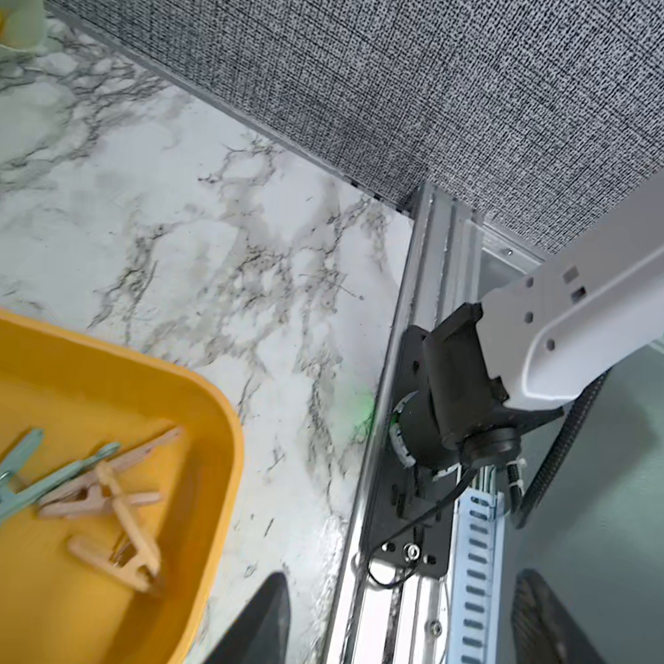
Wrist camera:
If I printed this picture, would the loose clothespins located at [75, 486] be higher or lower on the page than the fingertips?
Higher

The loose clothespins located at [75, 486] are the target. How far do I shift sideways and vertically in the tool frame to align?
Left: 17.9 centimetres; down: 9.2 centimetres

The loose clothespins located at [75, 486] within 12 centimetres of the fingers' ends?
No

